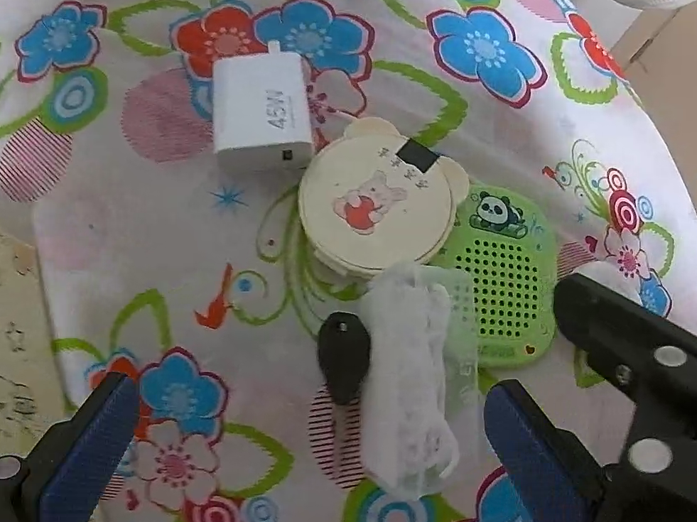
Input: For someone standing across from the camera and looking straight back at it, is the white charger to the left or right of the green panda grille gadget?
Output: Right
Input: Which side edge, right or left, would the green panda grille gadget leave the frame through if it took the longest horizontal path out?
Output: Left
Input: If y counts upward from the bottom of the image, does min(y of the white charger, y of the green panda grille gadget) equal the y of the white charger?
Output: No
